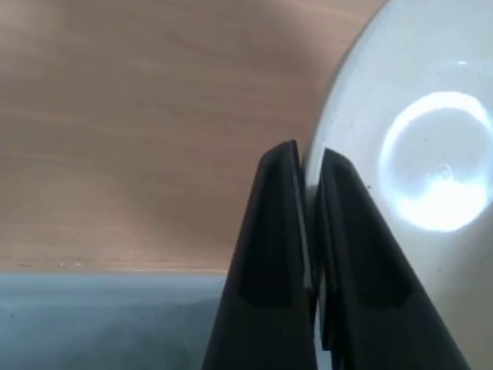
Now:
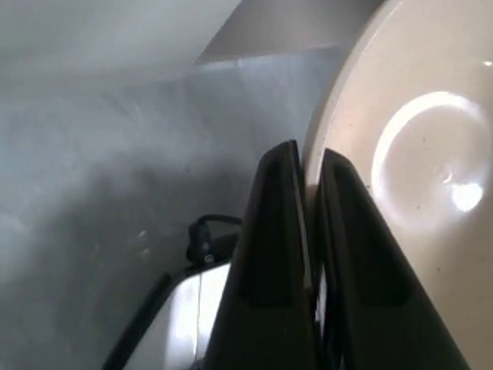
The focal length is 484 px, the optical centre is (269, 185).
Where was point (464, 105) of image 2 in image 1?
moved
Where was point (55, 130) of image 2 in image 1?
[81, 312]
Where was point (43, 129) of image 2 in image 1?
[72, 310]
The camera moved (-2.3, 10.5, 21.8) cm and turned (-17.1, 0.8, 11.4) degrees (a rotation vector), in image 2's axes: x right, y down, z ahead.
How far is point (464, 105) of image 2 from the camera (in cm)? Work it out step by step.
Match in image 1: it moved, so can't triangulate
Depth by eye ≈ 16.7 cm
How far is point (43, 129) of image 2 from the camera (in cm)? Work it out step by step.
Match in image 1: (72, 310)
Lens distortion: small
With the camera's turn undone = (72, 310) rotated by (17.1, -0.8, -11.4) degrees = (86, 200)
Shift in y = 200 − 129 = 71 px
Pixels from centre = 200 − 185 = 15 px
Depth = (focal length × move down − pixels from centre × move ahead) ÷ shift = (484 × 10.5 − 15 × 21.8) ÷ 71 = (5082 − 327) ÷ 71 = 4755 ÷ 71 = 67.0 cm
